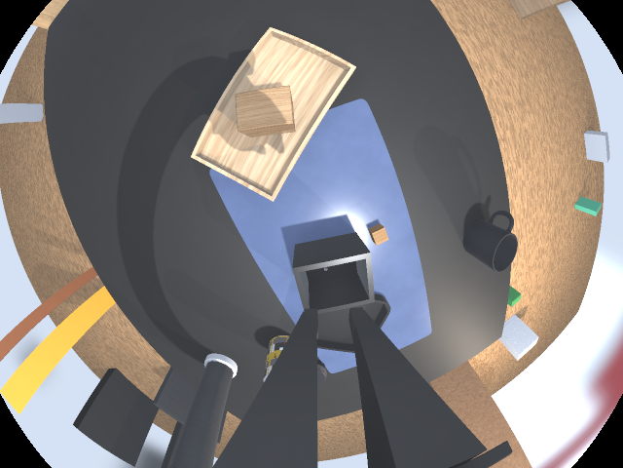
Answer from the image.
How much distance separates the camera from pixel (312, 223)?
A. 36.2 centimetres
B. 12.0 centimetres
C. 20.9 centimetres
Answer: A
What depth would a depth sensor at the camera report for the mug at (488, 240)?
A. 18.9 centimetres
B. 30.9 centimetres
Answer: B
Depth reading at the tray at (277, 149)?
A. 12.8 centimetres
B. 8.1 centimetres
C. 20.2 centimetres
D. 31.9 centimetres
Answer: D
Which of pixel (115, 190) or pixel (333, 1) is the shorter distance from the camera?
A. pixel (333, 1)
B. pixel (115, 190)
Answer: A
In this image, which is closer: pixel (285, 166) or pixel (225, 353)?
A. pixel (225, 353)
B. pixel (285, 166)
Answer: B
